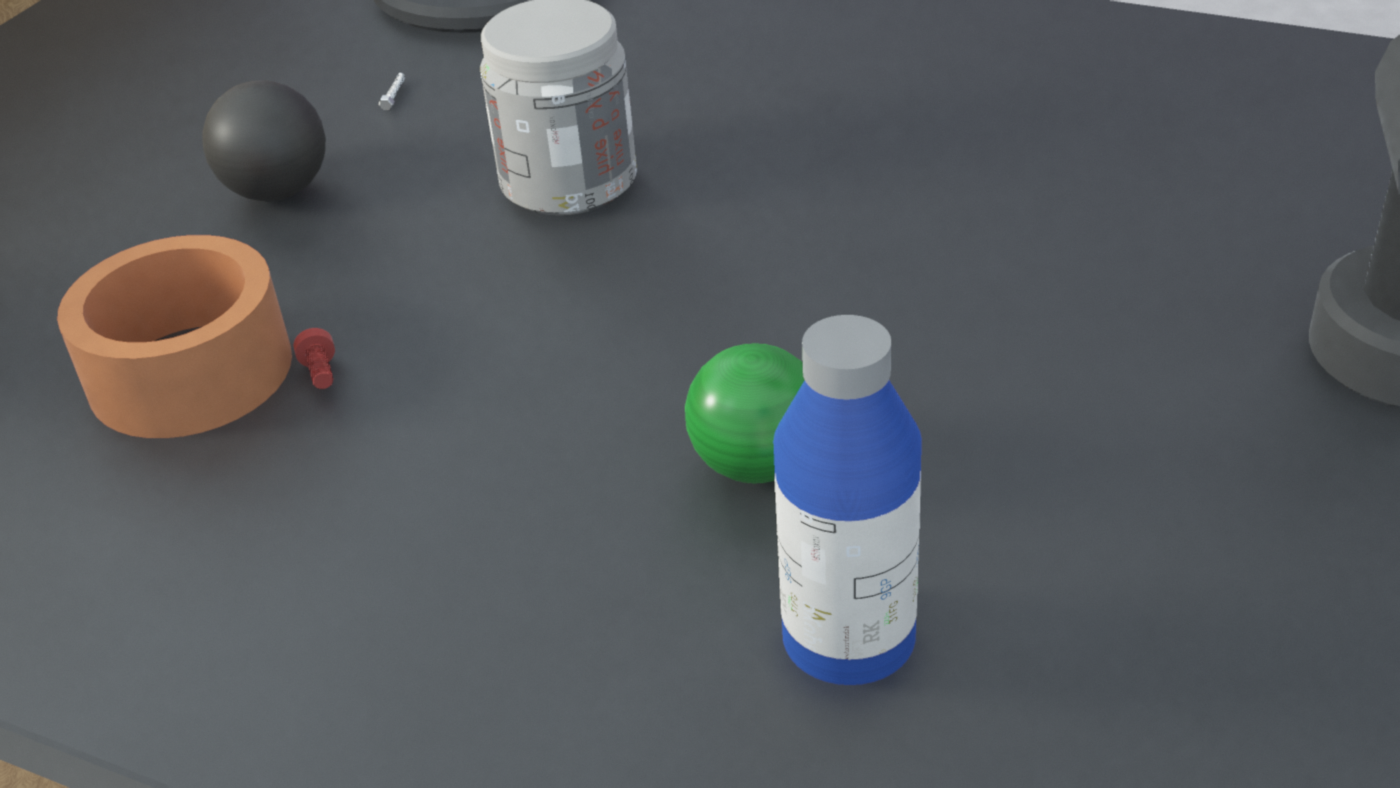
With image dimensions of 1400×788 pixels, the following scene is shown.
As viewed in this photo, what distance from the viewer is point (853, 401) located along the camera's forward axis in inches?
21.53

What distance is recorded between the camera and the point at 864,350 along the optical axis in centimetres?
54.3

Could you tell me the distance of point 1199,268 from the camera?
2.665 ft

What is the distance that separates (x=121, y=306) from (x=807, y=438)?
1.336 ft

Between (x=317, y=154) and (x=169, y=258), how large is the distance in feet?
0.42

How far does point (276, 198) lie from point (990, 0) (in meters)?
0.47

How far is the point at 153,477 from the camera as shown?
0.74 meters

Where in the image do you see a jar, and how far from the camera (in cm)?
(558, 106), 83.8 cm

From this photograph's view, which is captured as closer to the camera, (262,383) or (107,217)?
(262,383)

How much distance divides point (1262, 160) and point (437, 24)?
523 millimetres

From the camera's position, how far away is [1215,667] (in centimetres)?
61.5

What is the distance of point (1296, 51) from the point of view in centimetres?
97.5

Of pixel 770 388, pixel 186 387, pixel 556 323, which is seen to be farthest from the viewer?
pixel 556 323

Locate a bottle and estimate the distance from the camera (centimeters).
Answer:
(848, 508), 56.0 centimeters

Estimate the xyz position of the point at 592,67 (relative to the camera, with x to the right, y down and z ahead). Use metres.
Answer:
(-0.056, -0.169, 0.837)

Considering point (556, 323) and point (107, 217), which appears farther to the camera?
point (107, 217)

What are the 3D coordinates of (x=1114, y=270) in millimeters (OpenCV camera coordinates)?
(209, -62, 815)

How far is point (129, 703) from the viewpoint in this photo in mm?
636

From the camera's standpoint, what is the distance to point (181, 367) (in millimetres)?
738
